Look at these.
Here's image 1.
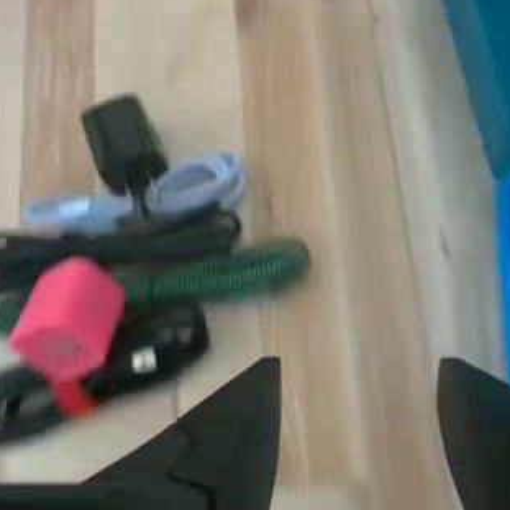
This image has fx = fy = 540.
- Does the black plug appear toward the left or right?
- Left
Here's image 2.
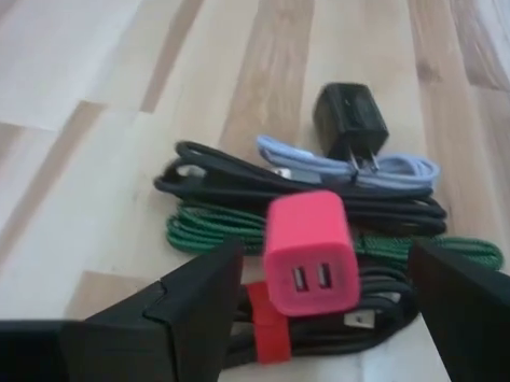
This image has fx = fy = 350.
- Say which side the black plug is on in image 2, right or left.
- Right
